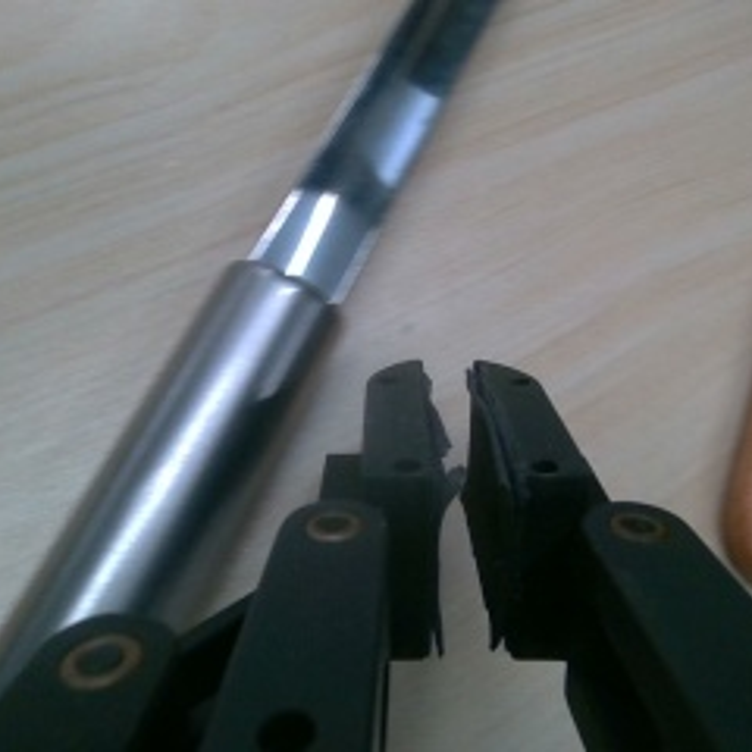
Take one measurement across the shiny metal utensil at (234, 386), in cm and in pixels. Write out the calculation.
Real size ~ 2.1 cm
Edges: (177, 351), (281, 415)
Size in the image = sqrt((281 - 177)**2 + (415 - 351)**2) = 122 px
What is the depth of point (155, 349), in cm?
12.0
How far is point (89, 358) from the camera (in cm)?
11.7
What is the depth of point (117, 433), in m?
0.113
